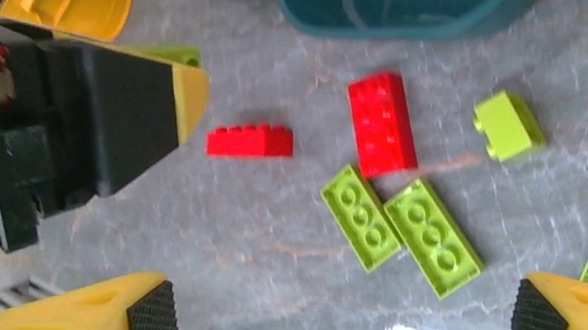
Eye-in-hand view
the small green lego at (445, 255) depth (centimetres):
29
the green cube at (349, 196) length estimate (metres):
0.06
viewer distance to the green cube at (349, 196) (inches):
13
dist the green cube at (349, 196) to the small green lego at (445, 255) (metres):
0.08
